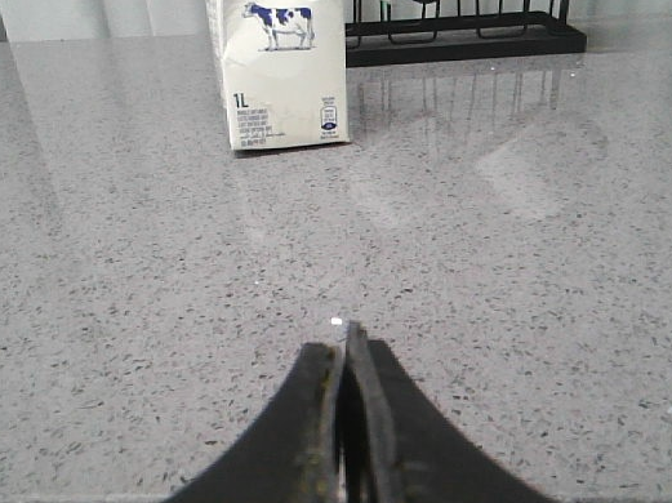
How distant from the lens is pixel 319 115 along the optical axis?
15.15 inches

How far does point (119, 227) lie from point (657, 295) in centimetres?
24.4

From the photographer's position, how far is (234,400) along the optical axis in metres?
0.21

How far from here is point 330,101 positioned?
0.38 m

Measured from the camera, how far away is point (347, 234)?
0.984 feet

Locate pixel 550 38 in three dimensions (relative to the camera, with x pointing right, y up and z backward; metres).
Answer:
(0.195, 0.194, -0.578)

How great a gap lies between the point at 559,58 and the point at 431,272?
37.8 centimetres

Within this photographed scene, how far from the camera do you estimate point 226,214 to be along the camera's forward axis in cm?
32.6

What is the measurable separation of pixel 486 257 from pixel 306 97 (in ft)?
0.53

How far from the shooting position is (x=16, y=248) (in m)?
0.30

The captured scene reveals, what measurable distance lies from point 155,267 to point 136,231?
1.54 inches

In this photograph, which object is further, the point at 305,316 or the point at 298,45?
the point at 298,45

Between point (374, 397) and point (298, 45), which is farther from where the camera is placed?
point (298, 45)

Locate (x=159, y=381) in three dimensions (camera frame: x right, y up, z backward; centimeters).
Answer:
(-6.0, -4.4, -21.8)

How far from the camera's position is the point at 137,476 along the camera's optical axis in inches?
7.25

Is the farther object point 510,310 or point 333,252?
point 333,252

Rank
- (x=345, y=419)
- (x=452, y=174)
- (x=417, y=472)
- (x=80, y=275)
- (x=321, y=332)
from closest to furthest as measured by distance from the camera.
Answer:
(x=417, y=472) → (x=345, y=419) → (x=321, y=332) → (x=80, y=275) → (x=452, y=174)

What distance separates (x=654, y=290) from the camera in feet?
0.81

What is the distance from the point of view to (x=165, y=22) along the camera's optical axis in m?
0.73

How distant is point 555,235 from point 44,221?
25.2 centimetres

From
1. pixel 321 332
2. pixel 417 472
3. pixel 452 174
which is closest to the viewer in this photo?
pixel 417 472

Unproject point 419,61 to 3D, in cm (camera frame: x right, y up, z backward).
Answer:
(7.6, 17.2, -57.3)

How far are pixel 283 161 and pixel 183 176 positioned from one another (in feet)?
0.19
